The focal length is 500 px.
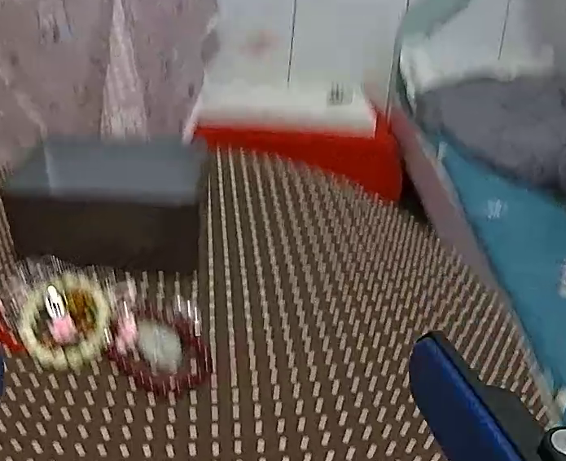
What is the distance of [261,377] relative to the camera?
0.285m

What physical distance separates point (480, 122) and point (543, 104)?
243mm

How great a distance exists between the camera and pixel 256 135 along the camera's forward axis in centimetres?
149.1

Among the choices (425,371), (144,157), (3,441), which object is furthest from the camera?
(144,157)

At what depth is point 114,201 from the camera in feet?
1.035

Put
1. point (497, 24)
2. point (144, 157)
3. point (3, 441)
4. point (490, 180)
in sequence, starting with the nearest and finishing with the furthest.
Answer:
1. point (3, 441)
2. point (144, 157)
3. point (490, 180)
4. point (497, 24)

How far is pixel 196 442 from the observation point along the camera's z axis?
0.242 meters

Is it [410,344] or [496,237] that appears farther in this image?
[496,237]

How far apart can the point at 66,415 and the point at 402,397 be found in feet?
0.624

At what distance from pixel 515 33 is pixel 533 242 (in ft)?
3.463

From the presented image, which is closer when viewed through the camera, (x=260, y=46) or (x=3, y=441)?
(x=3, y=441)

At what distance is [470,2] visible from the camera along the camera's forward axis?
1.568m

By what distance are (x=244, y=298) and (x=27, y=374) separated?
5.97 inches

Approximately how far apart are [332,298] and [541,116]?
1.215m

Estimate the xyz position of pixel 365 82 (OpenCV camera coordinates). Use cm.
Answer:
(30.7, -52.5, 175.5)

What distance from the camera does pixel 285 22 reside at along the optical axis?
163.4cm

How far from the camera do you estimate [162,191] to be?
0.320m

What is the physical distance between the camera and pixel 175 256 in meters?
0.343

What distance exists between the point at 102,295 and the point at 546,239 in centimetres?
93.8

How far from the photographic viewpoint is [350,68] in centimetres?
172.6

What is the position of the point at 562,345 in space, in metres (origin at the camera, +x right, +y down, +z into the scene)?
(0.454, 0.187, 0.707)

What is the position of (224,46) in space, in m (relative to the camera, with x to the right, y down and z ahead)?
(-0.194, -0.639, 1.672)

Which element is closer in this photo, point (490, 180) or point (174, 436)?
point (174, 436)
